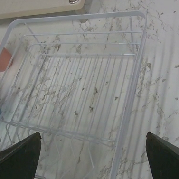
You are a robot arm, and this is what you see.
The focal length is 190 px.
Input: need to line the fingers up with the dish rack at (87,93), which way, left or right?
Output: left
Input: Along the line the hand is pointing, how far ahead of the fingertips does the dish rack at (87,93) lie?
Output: 22.7 centimetres
